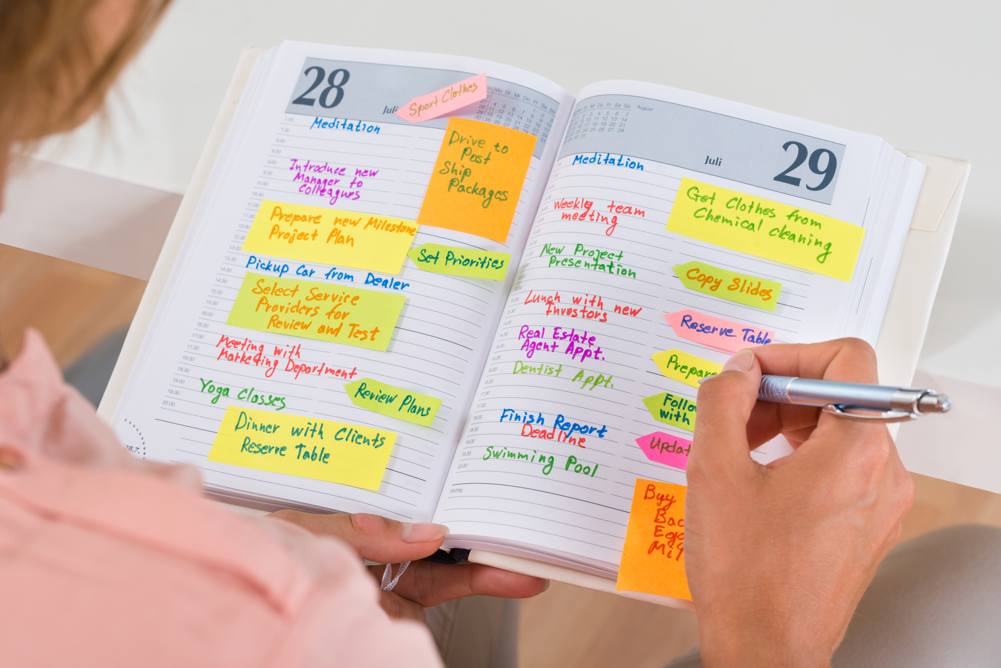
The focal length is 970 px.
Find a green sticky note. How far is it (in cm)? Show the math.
Position in the image: (728, 284)
Edges: (674, 270), (778, 298)
Size in the image = sqrt((778 - 674)**2 + (298 - 270)**2) = 108 px
Actual size ~ 4.4 cm
Distance = focal length * actual size / size in the image = 970 * 4.4 / 108 = 39.5 cm
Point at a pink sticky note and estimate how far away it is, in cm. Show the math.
Position in the image: (716, 331)
Edges: (664, 318), (770, 342)
Size in the image = sqrt((770 - 664)**2 + (342 - 318)**2) = 109 px
Actual size ~ 4.4 cm
Distance = focal length * actual size / size in the image = 970 * 4.4 / 109 = 39.2 cm
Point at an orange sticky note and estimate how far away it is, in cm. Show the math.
Position in the image: (654, 541)
Edges: (653, 593), (656, 482)
Size in the image = sqrt((656 - 653)**2 + (593 - 482)**2) = 111 px
Actual size ~ 4.2 cm
Distance = focal length * actual size / size in the image = 970 * 4.2 / 111 = 36.7 cm
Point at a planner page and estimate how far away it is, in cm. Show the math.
Position in the image: (634, 273)
Edges: (454, 545), (811, 125)
Size in the image = sqrt((811 - 454)**2 + (545 - 125)**2) = 551 px
Actual size ~ 22.6 cm
Distance = focal length * actual size / size in the image = 970 * 22.6 / 551 = 39.8 cm
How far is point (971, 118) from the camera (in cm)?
48.9
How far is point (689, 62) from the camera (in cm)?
51.2
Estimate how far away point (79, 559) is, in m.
0.235
